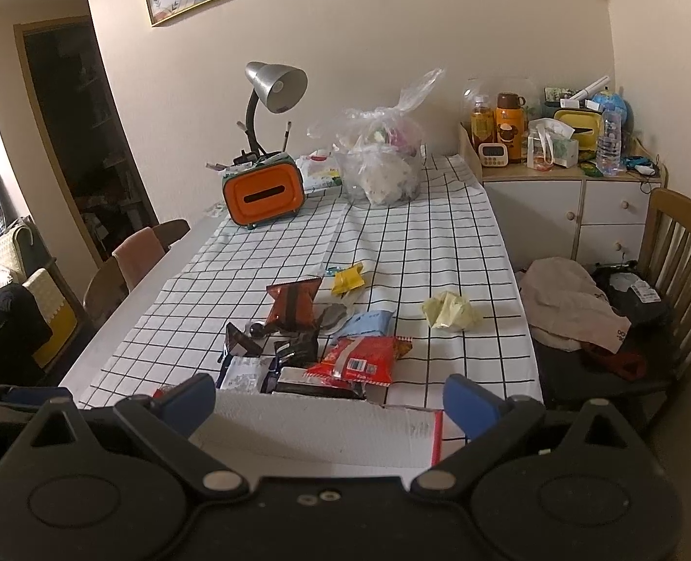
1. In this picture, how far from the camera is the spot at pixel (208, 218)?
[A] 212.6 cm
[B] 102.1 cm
B
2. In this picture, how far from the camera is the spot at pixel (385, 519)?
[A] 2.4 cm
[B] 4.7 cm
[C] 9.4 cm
B
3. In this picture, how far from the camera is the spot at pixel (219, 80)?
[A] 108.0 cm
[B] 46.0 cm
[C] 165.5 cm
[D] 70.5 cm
A
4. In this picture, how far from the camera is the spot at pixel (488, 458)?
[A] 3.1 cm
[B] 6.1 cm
B
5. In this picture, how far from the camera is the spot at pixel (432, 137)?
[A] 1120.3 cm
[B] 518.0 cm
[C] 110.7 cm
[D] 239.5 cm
C
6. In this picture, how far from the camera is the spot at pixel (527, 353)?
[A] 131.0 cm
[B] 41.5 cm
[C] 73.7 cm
B
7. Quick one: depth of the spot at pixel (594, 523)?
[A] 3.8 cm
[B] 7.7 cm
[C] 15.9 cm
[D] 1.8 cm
A
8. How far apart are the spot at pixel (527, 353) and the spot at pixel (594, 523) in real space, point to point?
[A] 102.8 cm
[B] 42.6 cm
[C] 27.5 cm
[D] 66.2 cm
B
